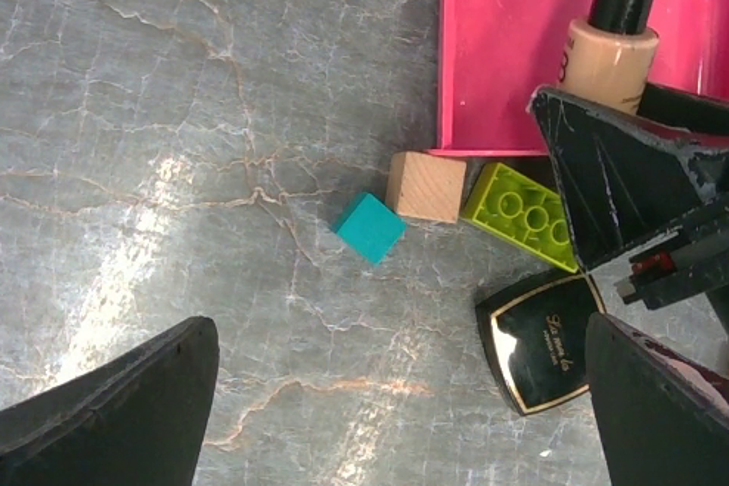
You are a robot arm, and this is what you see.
How far apart, point to point, are the wooden cube at pixel <427, 185> and the teal cube at pixel <369, 228> in inches?
Answer:
Roughly 1.3 inches.
How far apart, point to point, are the lime brick at pixel <524, 210> and the drawer at pixel <509, 25> in inches?
Answer:
Roughly 3.7 inches.
How far apart, point to point, are the bottle at pixel <610, 33> and the square black compact at pixel <542, 350> in inches?
Answer:
Roughly 6.3 inches.
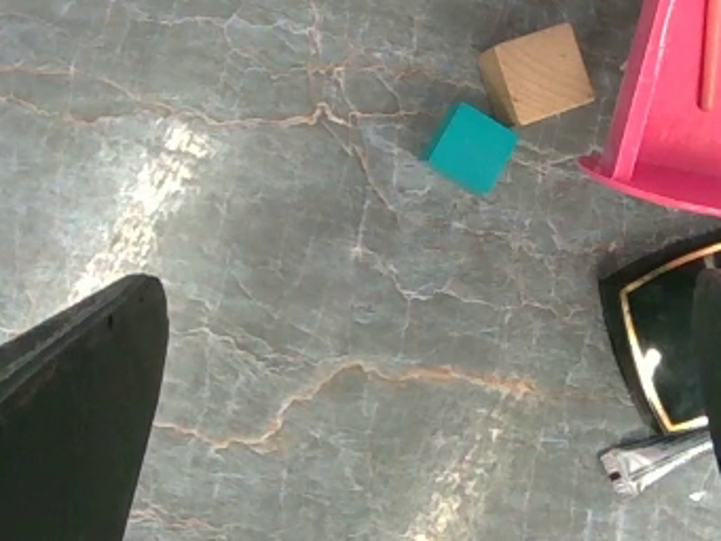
How far apart, point to point, are the square black compact at pixel <669, 351> and the teal cube at pixel <470, 146> in inches?
Answer:
Roughly 4.3 inches.
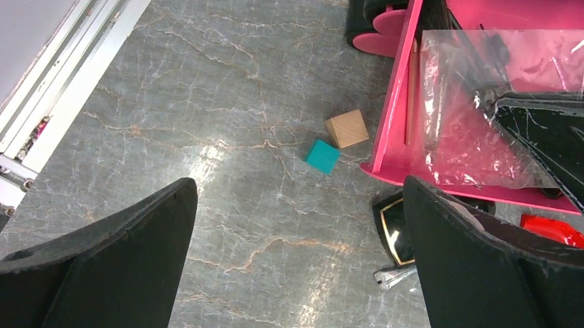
How far apart, point to point, are the wooden cube at pixel <348, 127> and the teal cube at pixel <323, 156> in inches?
Answer:
Roughly 1.4 inches.
